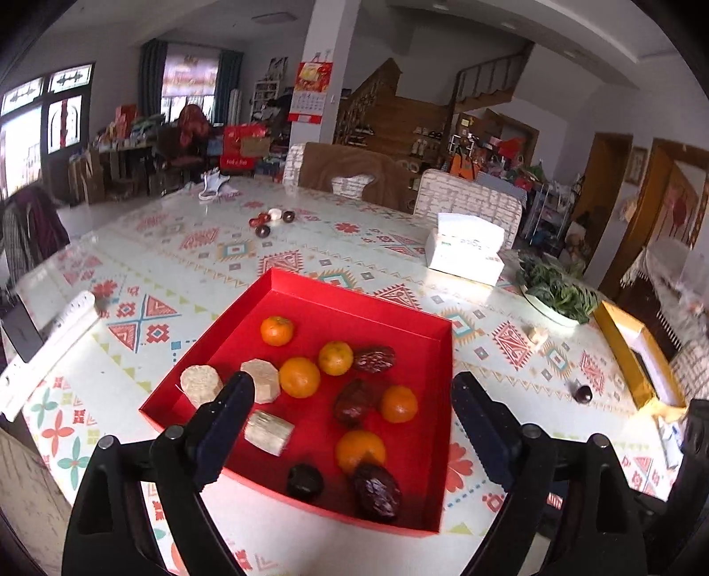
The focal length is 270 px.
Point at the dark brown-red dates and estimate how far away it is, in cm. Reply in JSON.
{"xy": [375, 359], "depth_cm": 25.8}
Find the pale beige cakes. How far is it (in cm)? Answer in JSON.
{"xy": [200, 384], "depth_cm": 18.7}
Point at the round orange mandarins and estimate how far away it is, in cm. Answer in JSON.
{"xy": [299, 377], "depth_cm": 21.6}
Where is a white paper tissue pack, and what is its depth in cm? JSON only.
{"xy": [465, 248], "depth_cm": 44.8}
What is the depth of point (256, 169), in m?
2.418
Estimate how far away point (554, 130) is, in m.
3.014
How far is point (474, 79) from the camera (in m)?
3.169
